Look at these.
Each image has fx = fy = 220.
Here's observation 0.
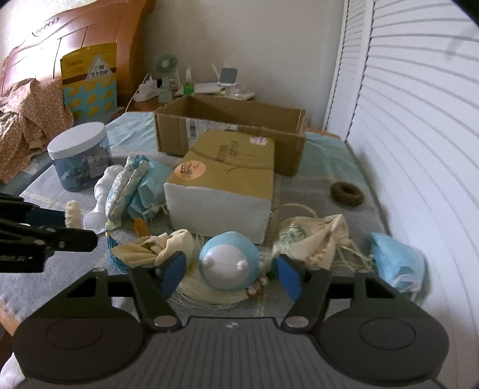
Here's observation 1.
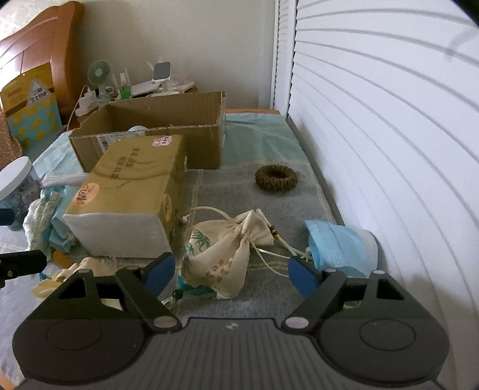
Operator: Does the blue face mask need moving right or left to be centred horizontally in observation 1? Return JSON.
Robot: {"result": "left"}
